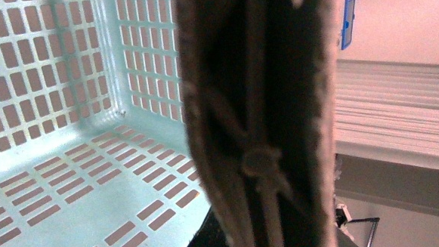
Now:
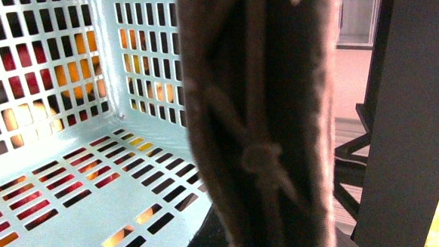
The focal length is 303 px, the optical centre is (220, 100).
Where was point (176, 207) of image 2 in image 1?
[177, 203]
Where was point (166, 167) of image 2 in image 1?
[168, 163]
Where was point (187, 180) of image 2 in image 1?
[189, 177]
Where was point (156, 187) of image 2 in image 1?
[157, 184]
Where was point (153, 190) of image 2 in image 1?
[154, 187]
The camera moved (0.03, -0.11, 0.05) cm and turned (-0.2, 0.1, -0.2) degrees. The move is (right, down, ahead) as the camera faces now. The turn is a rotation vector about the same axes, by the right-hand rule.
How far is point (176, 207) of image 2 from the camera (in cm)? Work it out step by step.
In image 1: (177, 203)
Lens distortion: small
With the camera's turn undone = (177, 203) rotated by (0.2, -0.1, 0.2) degrees = (176, 202)
Parallax in y = 202 - 207 = -5 px, too small to triangulate
Depth ≈ 25.2 cm
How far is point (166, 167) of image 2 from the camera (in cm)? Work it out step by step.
In image 1: (168, 163)
Lens distortion: small
With the camera's turn undone = (168, 163) rotated by (0.2, -0.1, 0.2) degrees = (167, 162)
Parallax in y = 162 - 167 = -5 px, too small to triangulate
Depth ≈ 29.8 cm
